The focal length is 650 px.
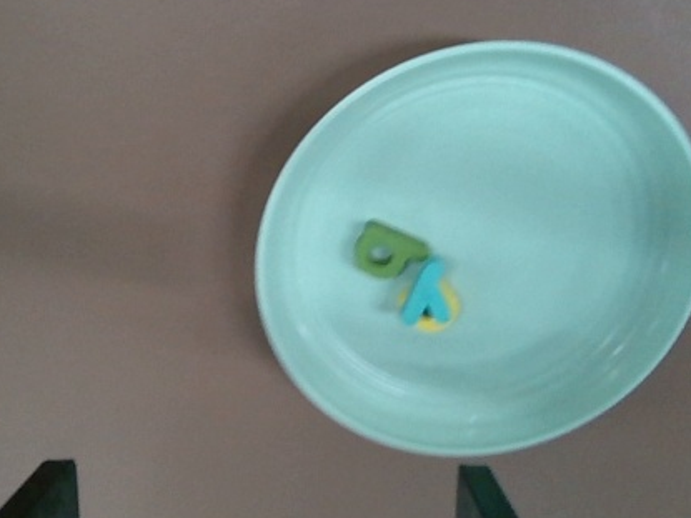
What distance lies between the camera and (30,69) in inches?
10.46

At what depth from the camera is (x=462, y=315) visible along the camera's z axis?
321 millimetres

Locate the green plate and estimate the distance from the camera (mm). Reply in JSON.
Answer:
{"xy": [578, 175], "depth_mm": 293}

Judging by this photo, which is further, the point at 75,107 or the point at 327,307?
the point at 327,307

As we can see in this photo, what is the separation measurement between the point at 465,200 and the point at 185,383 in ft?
0.558

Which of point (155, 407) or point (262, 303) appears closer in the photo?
point (262, 303)

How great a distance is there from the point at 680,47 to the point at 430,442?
215mm

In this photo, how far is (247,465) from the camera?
358 millimetres

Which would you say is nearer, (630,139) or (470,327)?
(630,139)

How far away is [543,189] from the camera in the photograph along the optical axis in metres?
0.296

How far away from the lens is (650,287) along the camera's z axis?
1.006ft

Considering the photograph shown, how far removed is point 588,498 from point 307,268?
0.725 feet

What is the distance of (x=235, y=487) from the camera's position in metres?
0.365

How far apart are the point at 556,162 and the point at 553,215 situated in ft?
0.085

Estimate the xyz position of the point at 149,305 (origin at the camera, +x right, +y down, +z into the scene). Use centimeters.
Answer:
(-9.7, 2.3, 31.4)

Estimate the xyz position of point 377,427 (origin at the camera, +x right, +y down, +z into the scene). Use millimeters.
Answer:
(15, 84, 325)

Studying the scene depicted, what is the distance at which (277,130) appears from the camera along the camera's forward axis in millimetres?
283

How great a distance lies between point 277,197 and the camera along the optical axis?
0.270 m
